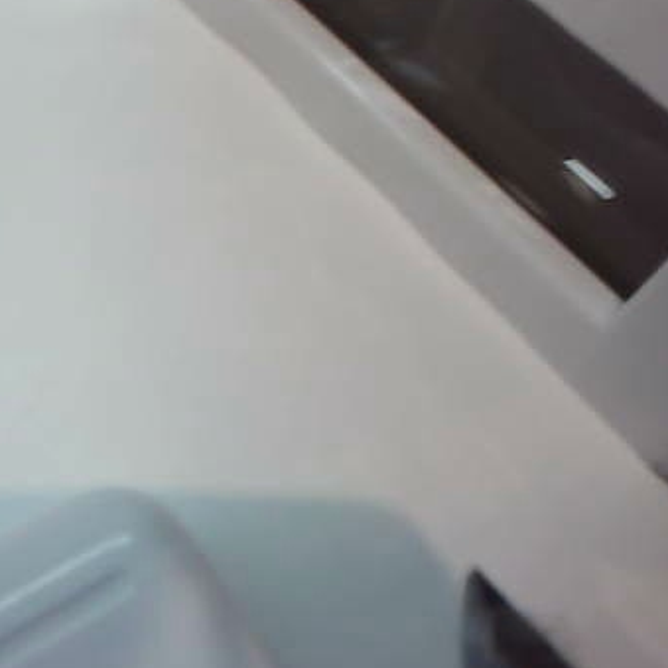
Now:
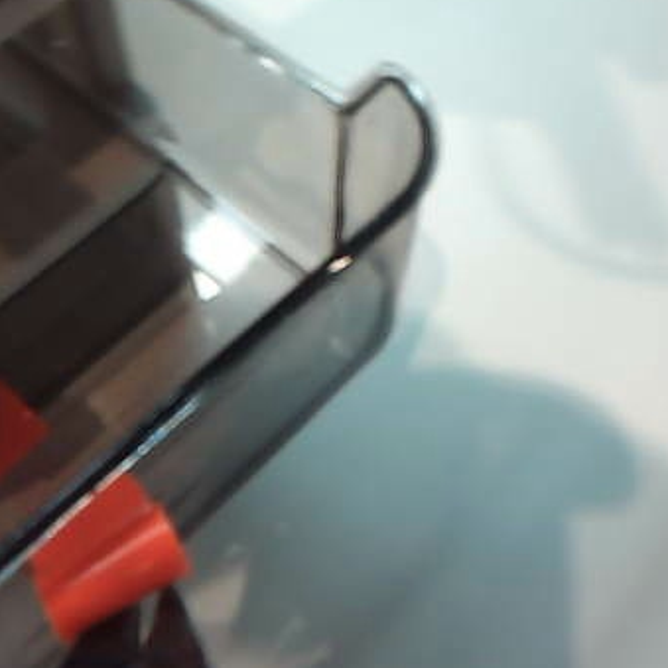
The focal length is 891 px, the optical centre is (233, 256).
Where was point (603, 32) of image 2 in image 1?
out of view
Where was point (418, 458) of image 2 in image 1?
out of view
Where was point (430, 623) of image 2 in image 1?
out of view
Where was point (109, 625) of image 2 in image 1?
on the gripper
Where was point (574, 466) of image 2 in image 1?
out of view
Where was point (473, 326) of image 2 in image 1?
out of view
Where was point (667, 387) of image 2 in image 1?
out of view
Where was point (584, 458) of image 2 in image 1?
out of view
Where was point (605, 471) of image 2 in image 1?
out of view
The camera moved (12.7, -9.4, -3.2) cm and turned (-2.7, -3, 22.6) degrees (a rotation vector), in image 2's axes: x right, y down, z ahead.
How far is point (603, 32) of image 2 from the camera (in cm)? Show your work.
Match in image 1: out of view, so can't triangulate
Estimated depth ≈ 25.0 cm
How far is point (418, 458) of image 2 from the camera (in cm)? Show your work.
Match in image 1: out of view, so can't triangulate
Estimated depth ≈ 18.7 cm
